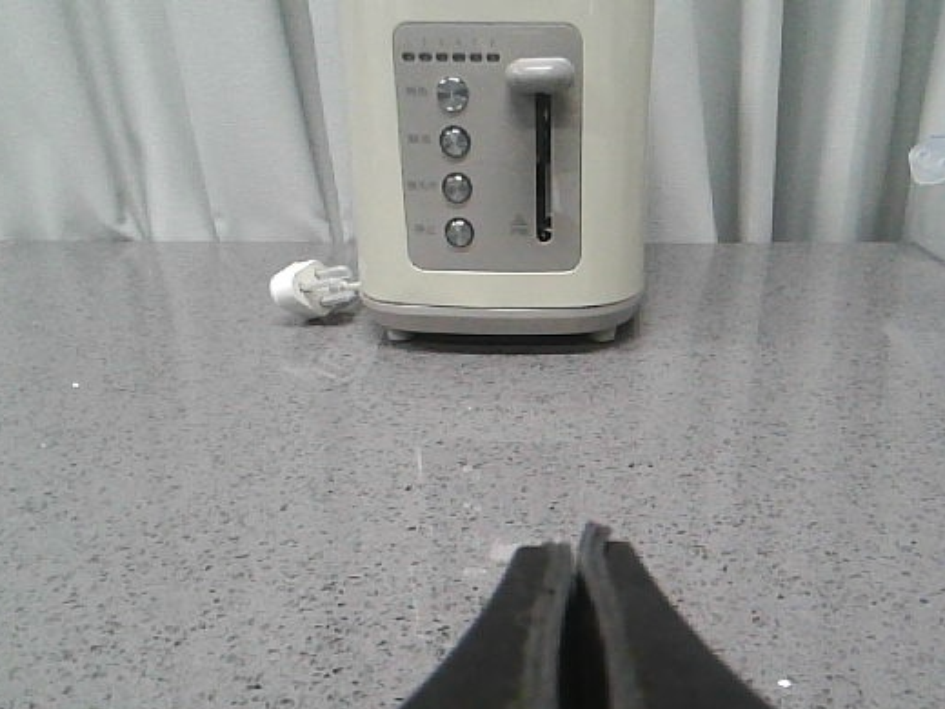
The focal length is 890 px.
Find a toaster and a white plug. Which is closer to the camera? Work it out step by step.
Toaster: pixel (500, 109), depth ~ 39.8 cm
White plug: pixel (309, 289), depth ~ 48.3 cm
Depths: 39.8 < 48.3
Answer: toaster
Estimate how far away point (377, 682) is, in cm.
23.0
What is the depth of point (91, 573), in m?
0.28
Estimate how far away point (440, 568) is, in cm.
27.6
